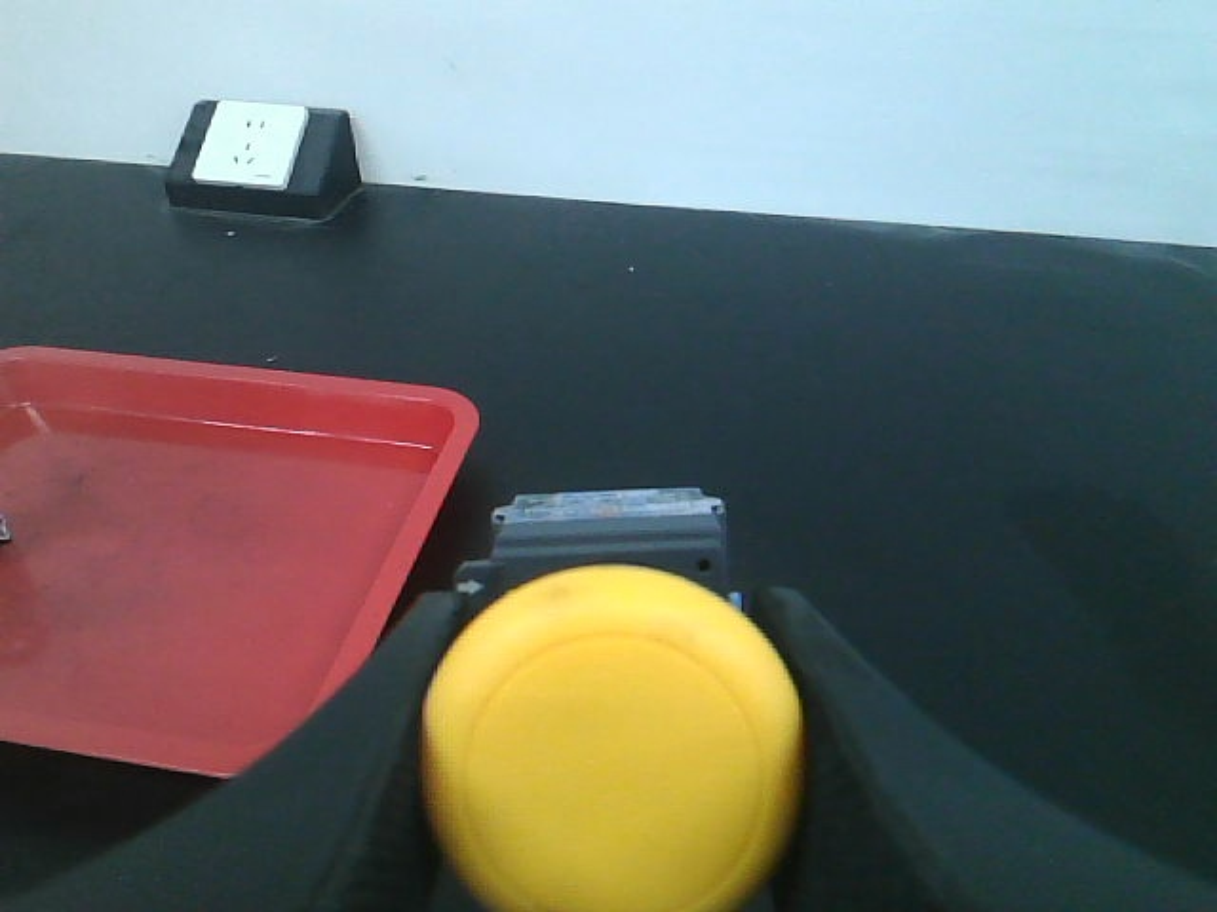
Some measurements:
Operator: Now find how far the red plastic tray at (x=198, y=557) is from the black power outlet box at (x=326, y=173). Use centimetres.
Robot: 44.9
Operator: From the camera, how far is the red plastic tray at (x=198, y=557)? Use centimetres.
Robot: 49.1
